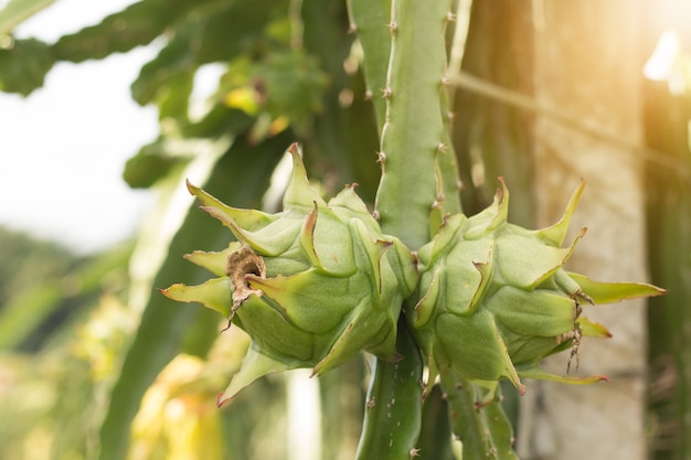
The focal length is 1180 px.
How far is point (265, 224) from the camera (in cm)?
56.8
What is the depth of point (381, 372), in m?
0.598
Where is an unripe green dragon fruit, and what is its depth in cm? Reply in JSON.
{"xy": [304, 281], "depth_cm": 53.3}
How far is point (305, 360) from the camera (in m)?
0.560
